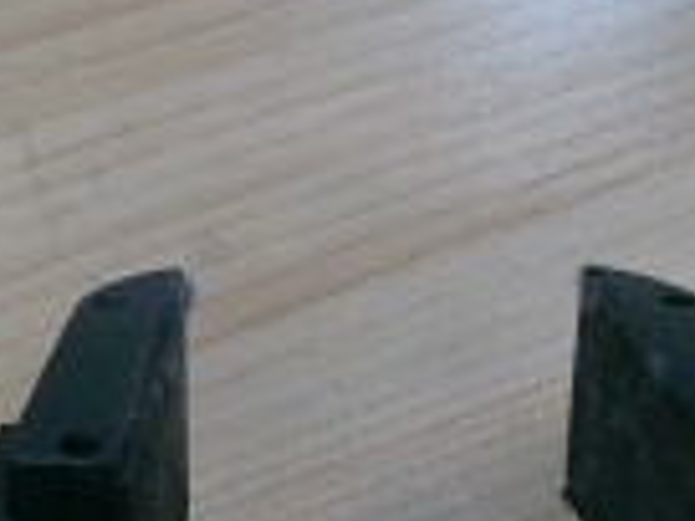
[INFO] point <53, 84> range from camera (cm): 19
[INFO] front-most of point <493, 237>, point <298, 513>: point <298, 513>
[INFO] z offset point <574, 135> from point <181, 411> (cm): 8
